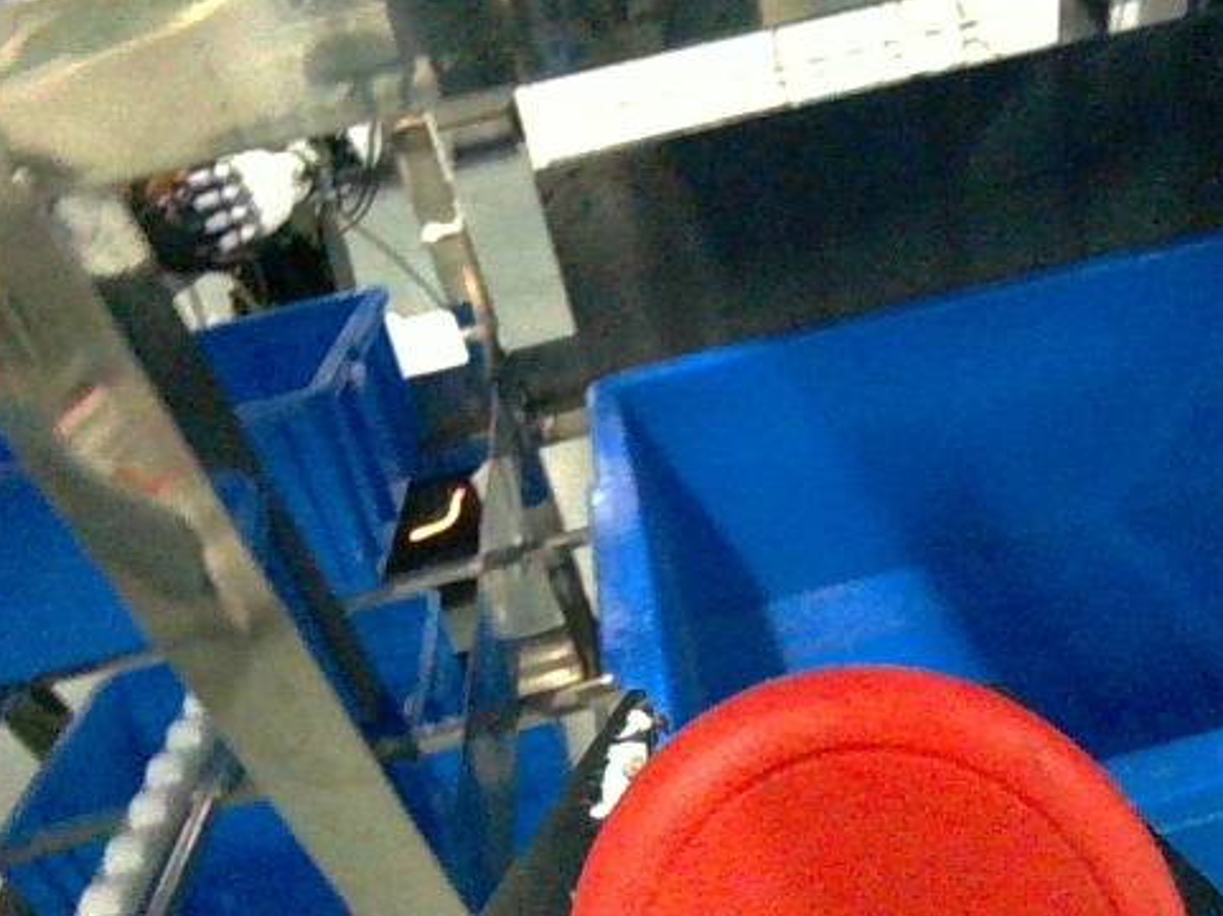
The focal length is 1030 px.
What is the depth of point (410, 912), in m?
0.374
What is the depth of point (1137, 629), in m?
0.549
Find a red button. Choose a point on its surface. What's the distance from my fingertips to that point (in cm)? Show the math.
Where the fingertips would meet: pixel (813, 724), depth ≈ 10.0 cm
Red button: pixel (881, 879), depth ≈ 6.4 cm
Forward = object depth - fingertip depth = 6.4 - 10.0 = -3.6 cm
Right of the fingertips ≈ 0.1 cm
Down from the fingertips ≈ 0.2 cm
Distance = √(forward² + right² + down²) = √((-3.6)² + 0.1² + 0.2²) = 3.6 cm
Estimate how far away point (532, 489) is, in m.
1.041
